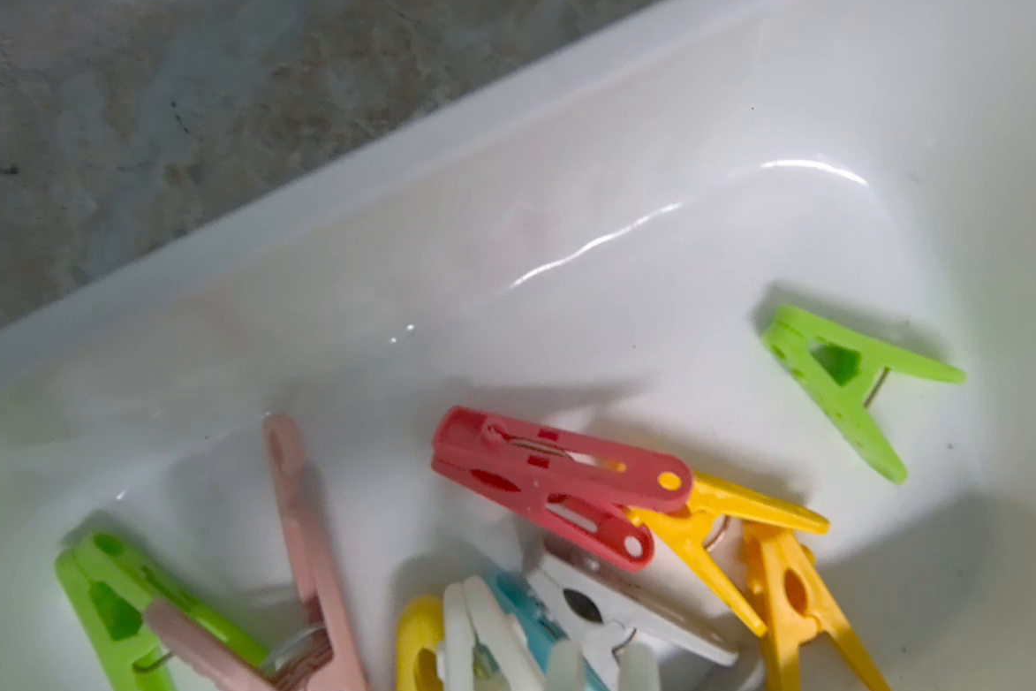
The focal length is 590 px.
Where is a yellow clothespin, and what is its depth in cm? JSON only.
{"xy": [791, 596], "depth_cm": 14.9}
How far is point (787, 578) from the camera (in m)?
0.148
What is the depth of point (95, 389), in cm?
9.8
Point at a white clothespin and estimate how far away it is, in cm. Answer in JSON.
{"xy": [603, 608], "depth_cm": 14.1}
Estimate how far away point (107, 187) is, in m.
0.130
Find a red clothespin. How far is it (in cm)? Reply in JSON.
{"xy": [568, 479], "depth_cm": 12.9}
